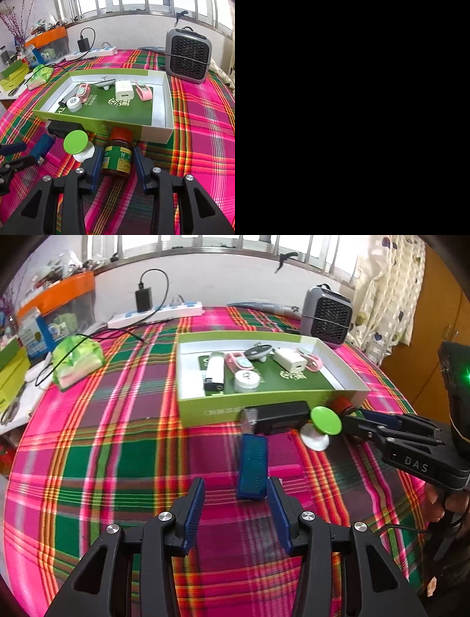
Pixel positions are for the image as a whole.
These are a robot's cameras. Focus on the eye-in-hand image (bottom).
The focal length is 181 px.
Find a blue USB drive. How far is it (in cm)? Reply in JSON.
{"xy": [252, 467], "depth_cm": 13.5}
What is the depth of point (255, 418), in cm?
14.9
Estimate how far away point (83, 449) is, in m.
0.139
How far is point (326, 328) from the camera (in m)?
0.291
